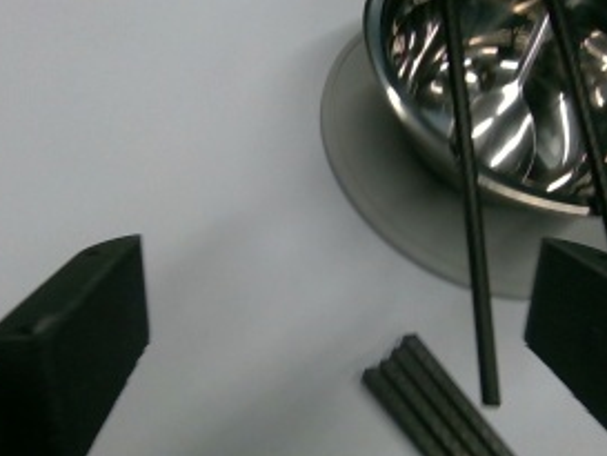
* **real distance the spot at (419,150) to the spot at (421,343):** 3.0 in.
* **camera depth of the spot at (174,38):** 8.9 in.
* **the spot at (43,72) depth:** 8.3 in.
